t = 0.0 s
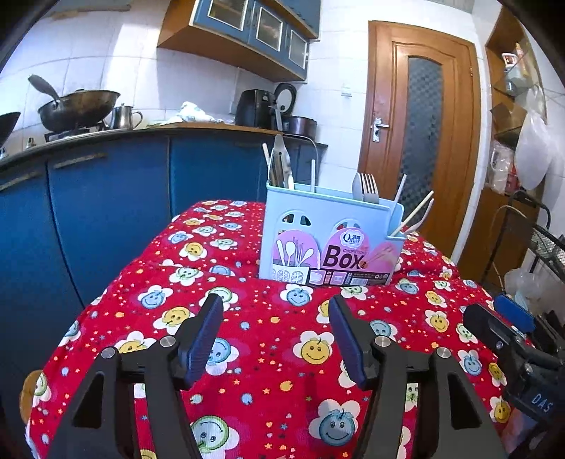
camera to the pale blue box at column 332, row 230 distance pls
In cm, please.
23.6

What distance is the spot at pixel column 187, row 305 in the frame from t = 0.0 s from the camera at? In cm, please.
20.6

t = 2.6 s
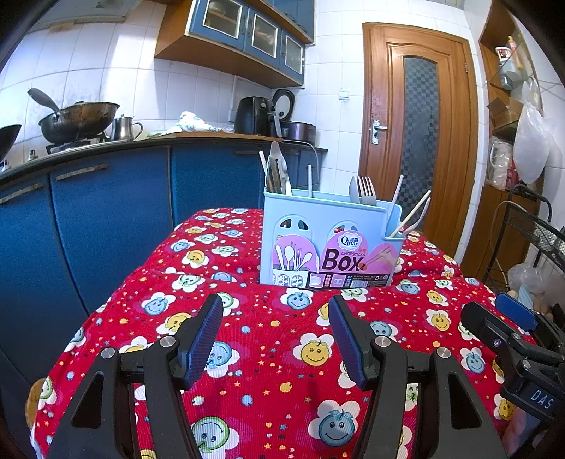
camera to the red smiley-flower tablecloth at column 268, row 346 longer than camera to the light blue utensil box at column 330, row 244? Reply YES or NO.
NO.

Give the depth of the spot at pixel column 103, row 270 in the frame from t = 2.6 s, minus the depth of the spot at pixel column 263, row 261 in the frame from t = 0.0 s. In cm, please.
21.2

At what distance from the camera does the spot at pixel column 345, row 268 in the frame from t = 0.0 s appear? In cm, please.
25.5

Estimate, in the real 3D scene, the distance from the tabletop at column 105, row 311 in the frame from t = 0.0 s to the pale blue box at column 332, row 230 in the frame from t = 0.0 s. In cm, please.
26.2

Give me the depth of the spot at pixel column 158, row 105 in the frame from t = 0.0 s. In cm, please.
85.2

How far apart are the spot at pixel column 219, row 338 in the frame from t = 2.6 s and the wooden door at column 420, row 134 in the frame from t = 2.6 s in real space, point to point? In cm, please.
159.4

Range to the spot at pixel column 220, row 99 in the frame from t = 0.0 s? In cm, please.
116.7

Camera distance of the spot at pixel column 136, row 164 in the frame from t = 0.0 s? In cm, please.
48.5

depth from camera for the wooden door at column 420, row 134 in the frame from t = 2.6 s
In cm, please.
110.4

